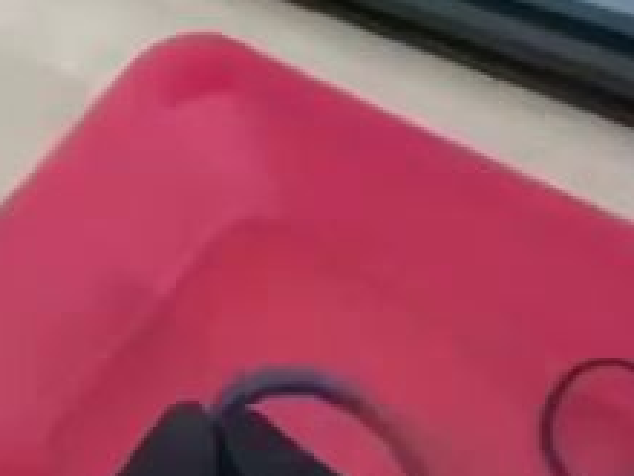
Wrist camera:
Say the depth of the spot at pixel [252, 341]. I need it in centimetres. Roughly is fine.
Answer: 27 cm from the camera.
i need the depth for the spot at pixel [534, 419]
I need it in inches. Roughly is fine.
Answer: It's 9 in away.
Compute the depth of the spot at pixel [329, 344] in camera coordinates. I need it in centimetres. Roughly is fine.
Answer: It's 26 cm away.
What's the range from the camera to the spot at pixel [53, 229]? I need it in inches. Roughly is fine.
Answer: The spot at pixel [53, 229] sits about 9 in away.
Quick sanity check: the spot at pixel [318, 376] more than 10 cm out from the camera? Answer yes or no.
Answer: yes
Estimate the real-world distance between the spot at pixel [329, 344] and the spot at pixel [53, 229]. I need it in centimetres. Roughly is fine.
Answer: Around 8 cm.
